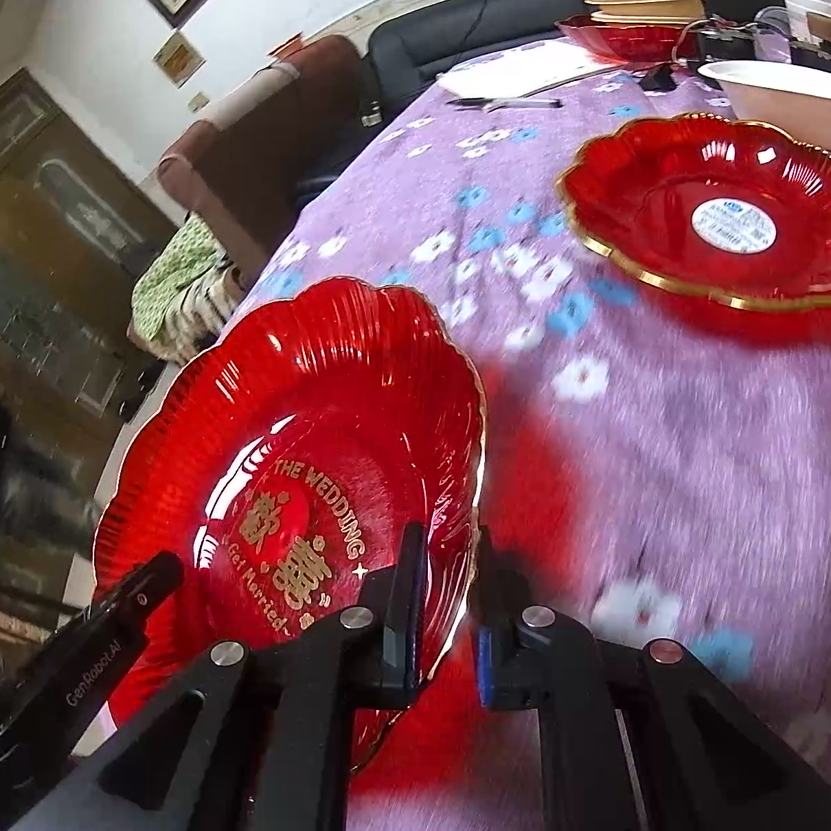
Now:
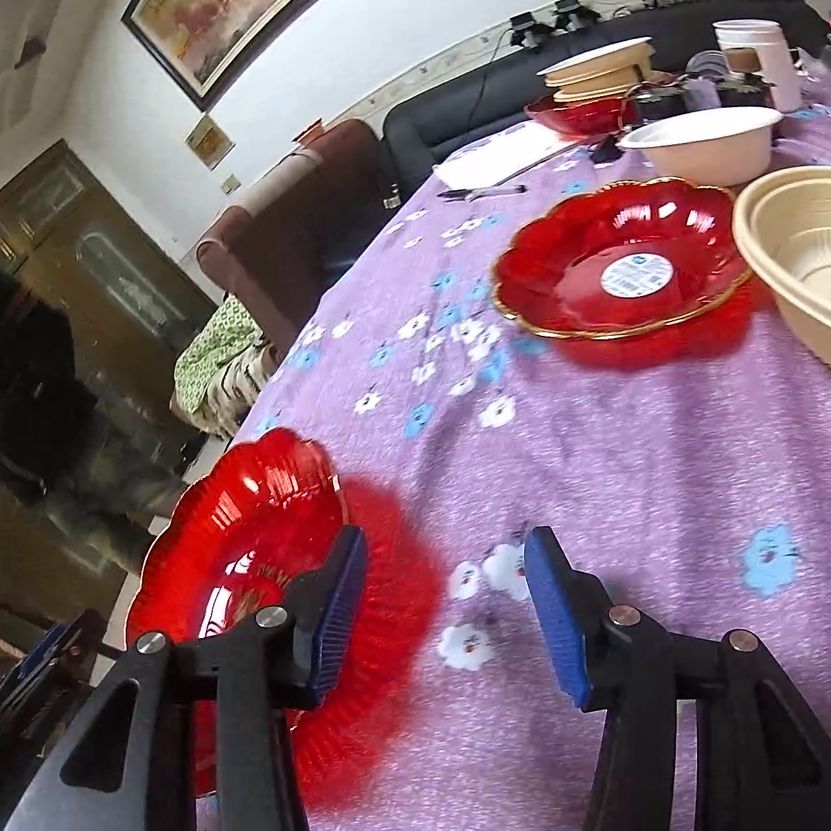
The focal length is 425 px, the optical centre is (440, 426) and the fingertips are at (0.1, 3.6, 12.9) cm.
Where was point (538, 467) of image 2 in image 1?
[651, 468]
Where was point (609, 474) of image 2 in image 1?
[743, 487]
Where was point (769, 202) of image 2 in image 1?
out of view
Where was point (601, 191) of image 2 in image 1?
[681, 118]
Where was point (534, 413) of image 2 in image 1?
[639, 388]
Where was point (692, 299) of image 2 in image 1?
[807, 272]
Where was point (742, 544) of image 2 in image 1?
out of view
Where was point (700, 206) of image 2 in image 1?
[802, 164]
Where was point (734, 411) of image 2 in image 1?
out of view
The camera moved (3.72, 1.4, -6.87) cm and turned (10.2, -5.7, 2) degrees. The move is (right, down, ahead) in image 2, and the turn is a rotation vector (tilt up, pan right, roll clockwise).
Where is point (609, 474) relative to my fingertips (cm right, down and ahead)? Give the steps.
Match in image 1: (743, 487)
Lens distortion: too large to triangulate
Depth ≈ 15.9 cm
Right of the camera ≈ 6.7 cm
Down from the camera ≈ 1.9 cm
Offset = (right, down, depth) - fingertips = (6.7, 1.9, 15.9) - (0.1, 3.6, 12.9) = (6.6, -1.7, 3.0) cm
Between the fingers? no
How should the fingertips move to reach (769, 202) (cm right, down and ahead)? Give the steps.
Match in image 1: out of view, so can't triangulate
Depth ≈ 14.8 cm
Right of the camera ≈ 17.3 cm
Down from the camera ≈ -11.8 cm
Offset = (right, down, depth) - fingertips = (17.3, -11.8, 14.8) - (0.1, 3.6, 12.9) = (17.2, -15.4, 1.9) cm
Between the fingers? no
